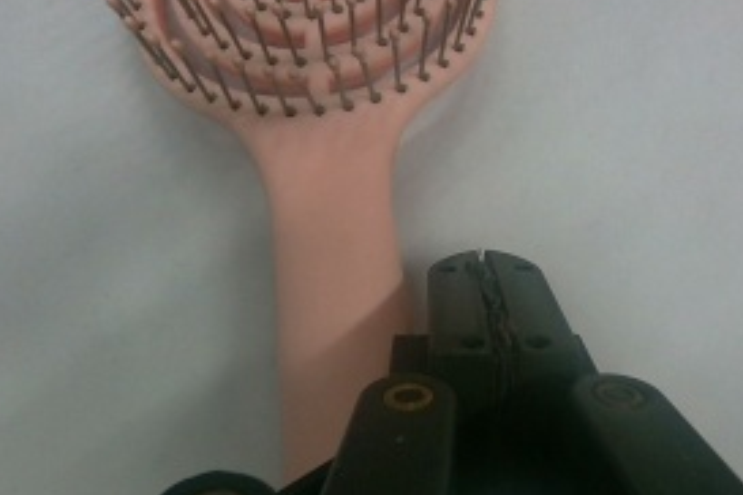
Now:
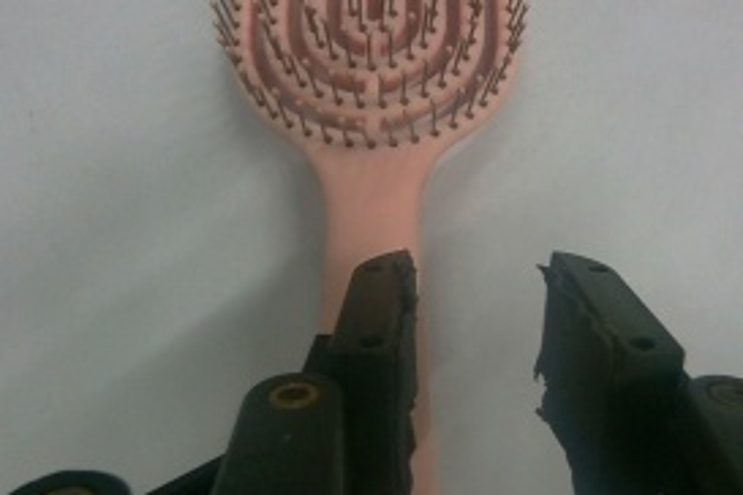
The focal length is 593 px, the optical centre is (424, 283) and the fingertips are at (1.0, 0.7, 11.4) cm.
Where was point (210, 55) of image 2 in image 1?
[102, 30]
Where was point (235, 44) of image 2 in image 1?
[136, 9]
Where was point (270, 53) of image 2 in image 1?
[180, 11]
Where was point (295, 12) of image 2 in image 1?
out of view
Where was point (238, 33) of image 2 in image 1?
out of view
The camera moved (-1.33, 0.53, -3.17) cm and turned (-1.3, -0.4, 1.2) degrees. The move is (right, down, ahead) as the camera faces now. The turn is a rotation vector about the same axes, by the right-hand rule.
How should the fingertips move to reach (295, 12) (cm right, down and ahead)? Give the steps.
Match in image 1: out of view, so can't triangulate
Estimated depth ≈ 13.7 cm
Right of the camera = (x - centre x) · depth / focal length = (295 - 424) · 13.7 / 593 = -3.0 cm
Down from the camera = (y - centre y) · depth / focal length = (12 - 283) · 13.7 / 593 = -6.3 cm
From the fingertips = (right, down, depth) - fingertips = (-3.0, -6.3, 13.7) - (1.0, 0.7, 11.4) = (-4.0, -7.0, 2.3) cm
Between the fingers? no
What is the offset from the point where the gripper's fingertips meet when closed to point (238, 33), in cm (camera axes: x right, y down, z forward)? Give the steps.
Match in image 1: out of view, so can't triangulate
Estimated depth ≈ 13.9 cm
Right of the camera = (x - centre x) · depth / focal length = (238 - 424) · 13.9 / 593 = -4.4 cm
Down from the camera = (y - centre y) · depth / focal length = (33 - 283) · 13.9 / 593 = -5.9 cm
From the fingertips = (right, down, depth) - fingertips = (-4.4, -5.9, 13.9) - (1.0, 0.7, 11.4) = (-5.4, -6.6, 2.5) cm
Between the fingers? no
